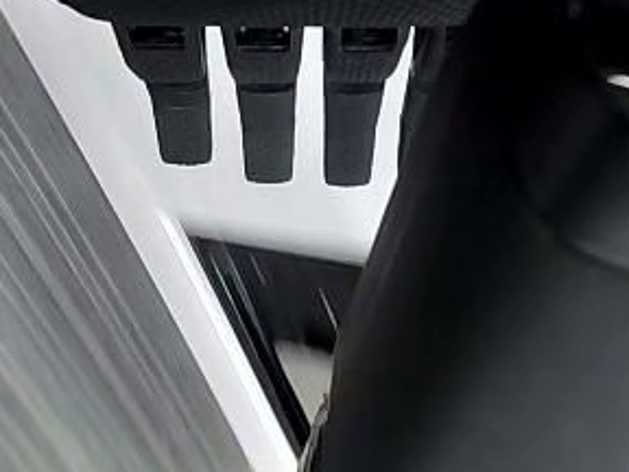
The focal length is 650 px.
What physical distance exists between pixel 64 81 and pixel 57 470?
440mm

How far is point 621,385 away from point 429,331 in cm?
1.3

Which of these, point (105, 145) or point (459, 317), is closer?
point (459, 317)

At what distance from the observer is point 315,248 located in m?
0.531

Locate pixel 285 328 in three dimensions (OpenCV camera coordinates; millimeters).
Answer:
(-29, 93, 652)

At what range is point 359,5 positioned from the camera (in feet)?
0.251

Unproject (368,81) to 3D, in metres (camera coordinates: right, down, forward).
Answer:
(0.011, -0.033, 0.136)

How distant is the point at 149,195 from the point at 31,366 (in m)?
0.233

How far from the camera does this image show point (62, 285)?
0.720m

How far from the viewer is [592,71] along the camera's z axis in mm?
38

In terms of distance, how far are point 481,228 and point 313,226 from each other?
0.473 m

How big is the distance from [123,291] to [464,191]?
0.778 meters

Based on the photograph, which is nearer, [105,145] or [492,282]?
[492,282]

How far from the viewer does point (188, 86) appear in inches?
5.44

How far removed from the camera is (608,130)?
3.7 centimetres

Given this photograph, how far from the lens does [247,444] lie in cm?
93.8

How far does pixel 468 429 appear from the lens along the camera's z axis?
4.9 centimetres

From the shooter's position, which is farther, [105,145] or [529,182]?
[105,145]

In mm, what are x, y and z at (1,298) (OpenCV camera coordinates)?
(-325, 64, 672)

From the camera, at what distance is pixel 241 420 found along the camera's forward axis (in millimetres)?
895
